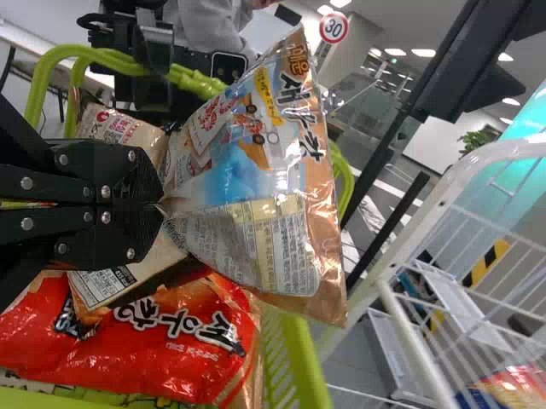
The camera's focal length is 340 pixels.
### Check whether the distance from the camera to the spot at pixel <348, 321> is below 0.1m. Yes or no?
no

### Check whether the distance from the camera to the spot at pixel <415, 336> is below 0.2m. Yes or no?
no

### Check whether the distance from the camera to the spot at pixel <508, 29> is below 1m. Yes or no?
no

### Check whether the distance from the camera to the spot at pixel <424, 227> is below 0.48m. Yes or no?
yes

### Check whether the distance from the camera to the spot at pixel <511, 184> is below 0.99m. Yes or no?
no

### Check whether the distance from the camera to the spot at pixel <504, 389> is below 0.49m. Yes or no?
yes

